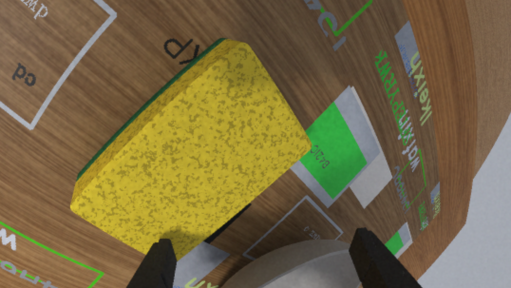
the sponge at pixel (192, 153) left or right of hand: Left.
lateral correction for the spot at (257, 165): 0.3cm to the left.
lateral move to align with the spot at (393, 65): 8.7cm to the right.
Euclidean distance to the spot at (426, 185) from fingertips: 23.8cm.
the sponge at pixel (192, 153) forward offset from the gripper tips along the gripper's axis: 1.0cm.
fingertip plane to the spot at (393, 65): 7.8cm.
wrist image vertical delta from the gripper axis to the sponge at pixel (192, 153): 3.8cm up.
